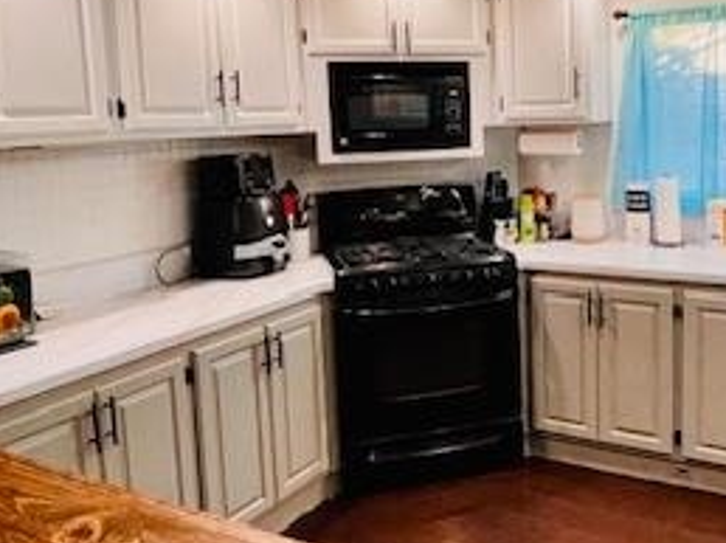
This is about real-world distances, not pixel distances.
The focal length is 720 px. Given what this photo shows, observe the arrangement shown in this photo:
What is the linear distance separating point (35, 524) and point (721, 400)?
94.1 inches

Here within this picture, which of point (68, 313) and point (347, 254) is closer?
point (68, 313)

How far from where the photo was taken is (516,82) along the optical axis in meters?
3.30

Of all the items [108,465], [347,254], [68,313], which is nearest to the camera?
[108,465]

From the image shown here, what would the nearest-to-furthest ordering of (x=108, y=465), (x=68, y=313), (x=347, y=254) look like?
(x=108, y=465)
(x=68, y=313)
(x=347, y=254)

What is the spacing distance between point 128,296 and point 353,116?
1.19 metres

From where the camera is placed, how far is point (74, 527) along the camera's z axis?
1418mm

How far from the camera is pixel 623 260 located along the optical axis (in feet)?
9.80

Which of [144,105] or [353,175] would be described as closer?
[144,105]

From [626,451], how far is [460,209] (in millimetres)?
1364

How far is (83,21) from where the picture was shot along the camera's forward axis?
2.40 m

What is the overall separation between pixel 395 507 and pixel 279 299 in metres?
1.00

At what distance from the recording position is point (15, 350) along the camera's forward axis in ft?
7.64

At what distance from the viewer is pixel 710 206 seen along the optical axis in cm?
314

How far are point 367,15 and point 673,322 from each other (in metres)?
1.91

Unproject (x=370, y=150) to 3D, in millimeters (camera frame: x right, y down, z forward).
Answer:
(59, -577, 3311)

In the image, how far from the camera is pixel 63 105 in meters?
2.38

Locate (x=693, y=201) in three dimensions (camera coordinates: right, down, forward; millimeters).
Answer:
(1598, -342, 3209)

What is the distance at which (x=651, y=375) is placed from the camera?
115 inches

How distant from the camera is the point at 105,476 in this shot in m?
2.26

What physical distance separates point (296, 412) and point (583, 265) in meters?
1.30

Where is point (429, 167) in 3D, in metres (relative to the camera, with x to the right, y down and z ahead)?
(0.37, -0.56, 3.67)
